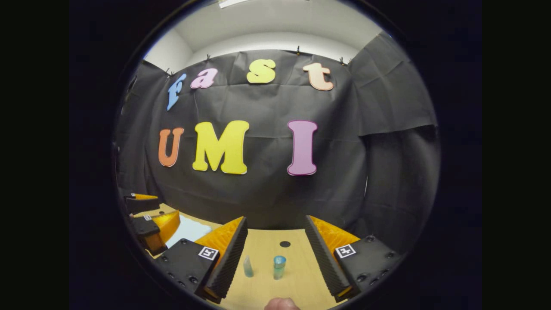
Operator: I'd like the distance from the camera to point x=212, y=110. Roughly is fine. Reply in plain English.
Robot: 79 cm, roughly.
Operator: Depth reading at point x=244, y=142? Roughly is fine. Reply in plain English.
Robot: Depth: 80 cm.
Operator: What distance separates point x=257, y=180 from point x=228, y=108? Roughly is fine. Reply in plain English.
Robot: ~54 cm
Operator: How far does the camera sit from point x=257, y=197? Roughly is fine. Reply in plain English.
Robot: I'd say 83 cm.
